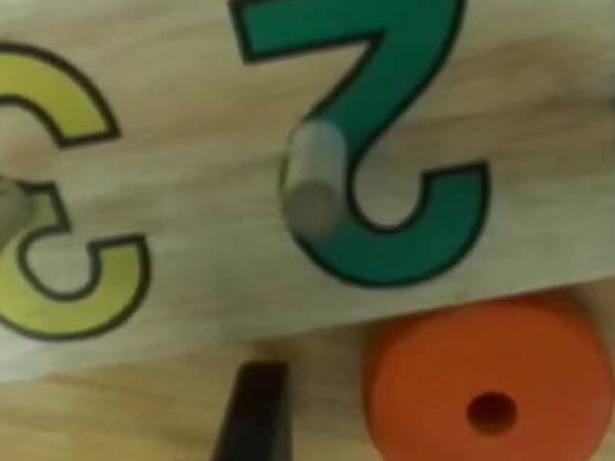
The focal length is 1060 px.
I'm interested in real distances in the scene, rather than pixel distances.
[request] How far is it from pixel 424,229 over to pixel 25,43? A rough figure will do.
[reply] roughly 2 inches
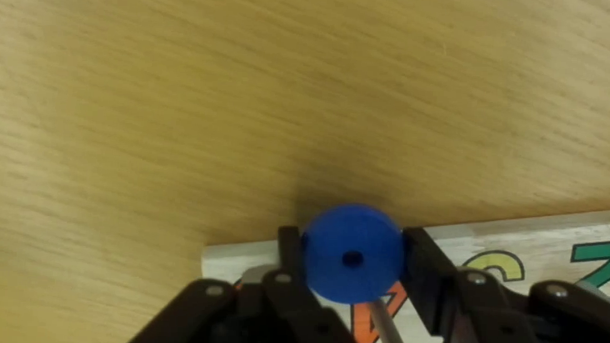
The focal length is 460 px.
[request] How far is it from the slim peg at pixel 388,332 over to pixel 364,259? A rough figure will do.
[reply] roughly 1 inch
